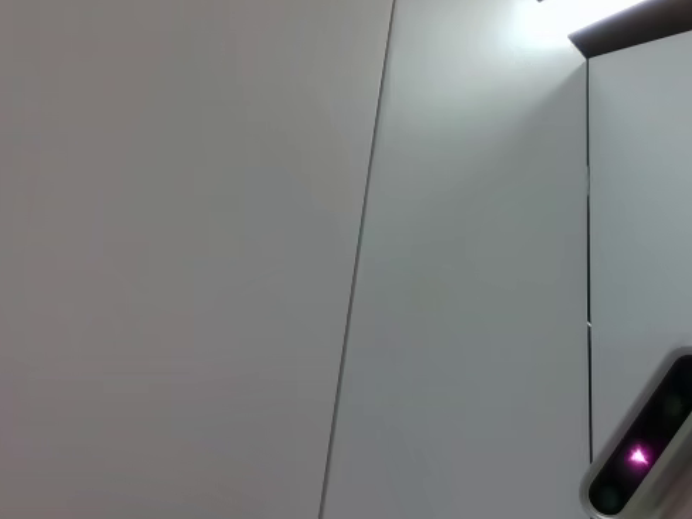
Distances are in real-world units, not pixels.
- dist the spot at pixel (120, 313) to the spot at pixel (273, 393): 135 mm
- camera-to-spot at pixel (357, 357) distance: 692 mm
- camera-to-spot at pixel (607, 105) distance: 1183 mm
